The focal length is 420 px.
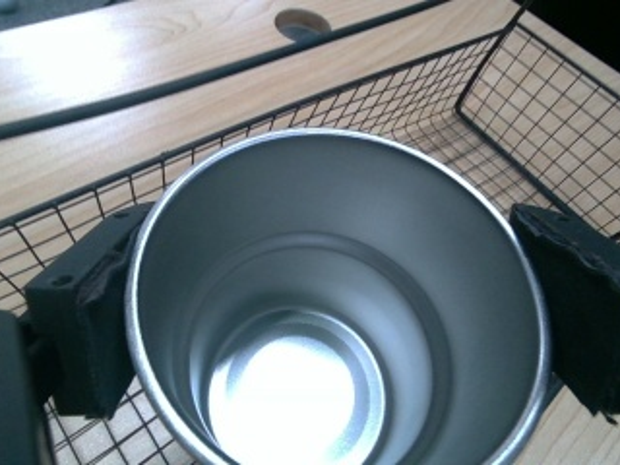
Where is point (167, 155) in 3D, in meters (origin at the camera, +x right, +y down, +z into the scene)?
(-0.052, -0.028, 0.155)

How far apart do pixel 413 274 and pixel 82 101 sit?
0.835 ft

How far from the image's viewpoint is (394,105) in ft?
1.06

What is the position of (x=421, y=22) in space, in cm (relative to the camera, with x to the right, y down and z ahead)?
(10.6, -19.9, 39.7)

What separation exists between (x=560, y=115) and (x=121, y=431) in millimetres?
391

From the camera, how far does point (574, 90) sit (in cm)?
38.6

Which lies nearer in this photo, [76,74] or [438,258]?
[438,258]

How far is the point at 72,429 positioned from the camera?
0.566ft

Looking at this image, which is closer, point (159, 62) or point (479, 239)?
point (479, 239)

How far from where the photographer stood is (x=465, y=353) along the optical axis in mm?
96

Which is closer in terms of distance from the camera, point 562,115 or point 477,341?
point 477,341

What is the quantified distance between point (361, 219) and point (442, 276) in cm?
2.5

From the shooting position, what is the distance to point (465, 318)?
0.321ft

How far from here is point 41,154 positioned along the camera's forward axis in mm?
243

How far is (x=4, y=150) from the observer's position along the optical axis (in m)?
0.24

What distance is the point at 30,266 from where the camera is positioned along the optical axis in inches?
8.08
